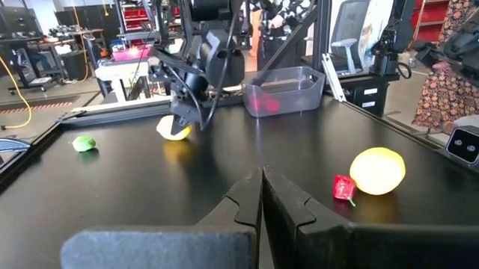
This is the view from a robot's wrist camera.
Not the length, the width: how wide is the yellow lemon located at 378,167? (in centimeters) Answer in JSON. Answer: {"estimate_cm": 6.3}
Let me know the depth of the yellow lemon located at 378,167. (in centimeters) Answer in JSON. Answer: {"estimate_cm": 29.9}
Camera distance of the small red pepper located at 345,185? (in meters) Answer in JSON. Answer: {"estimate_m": 0.306}
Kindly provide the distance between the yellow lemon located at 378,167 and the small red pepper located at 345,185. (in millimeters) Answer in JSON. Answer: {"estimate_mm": 45}
